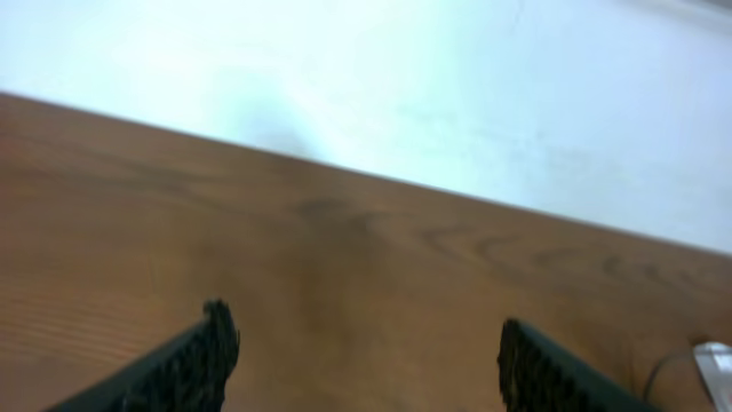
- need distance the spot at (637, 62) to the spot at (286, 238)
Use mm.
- Roughly 498 millimetres.
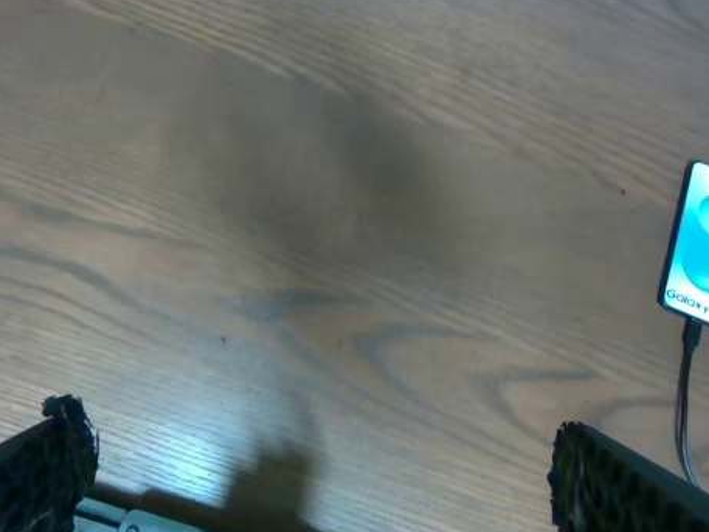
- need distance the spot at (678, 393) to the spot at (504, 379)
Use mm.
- Roughly 161 millimetres.
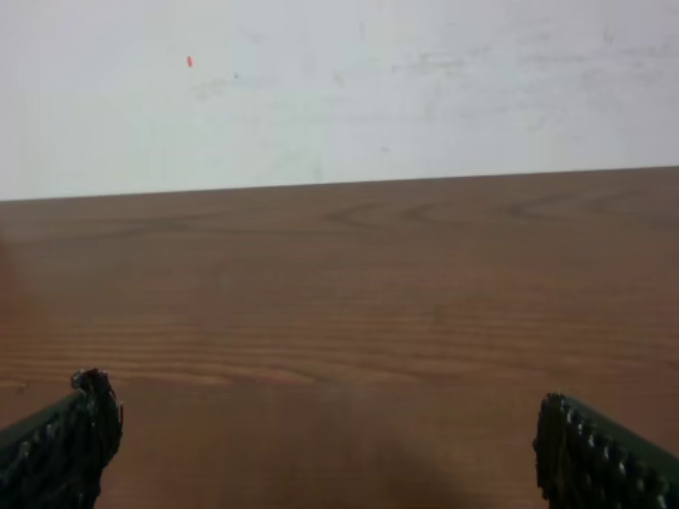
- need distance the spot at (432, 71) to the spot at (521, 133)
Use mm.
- Roughly 139 millimetres.
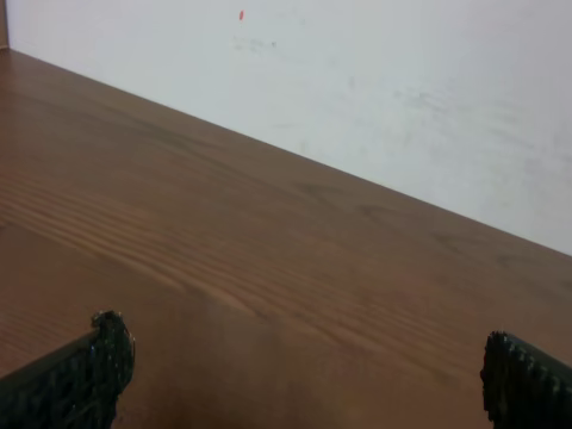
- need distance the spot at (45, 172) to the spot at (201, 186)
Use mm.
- Roughly 156 millimetres.
